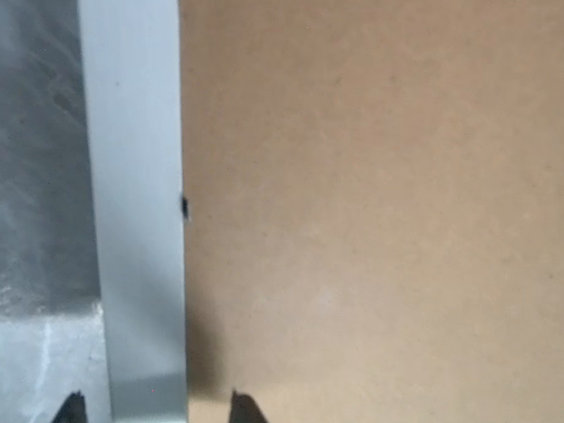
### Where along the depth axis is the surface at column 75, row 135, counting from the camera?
3.6 inches

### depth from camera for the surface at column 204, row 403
4.8 inches

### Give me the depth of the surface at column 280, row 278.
4.4 inches

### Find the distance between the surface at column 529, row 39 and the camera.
4.0 inches

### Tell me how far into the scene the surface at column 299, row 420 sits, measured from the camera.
5.1 inches

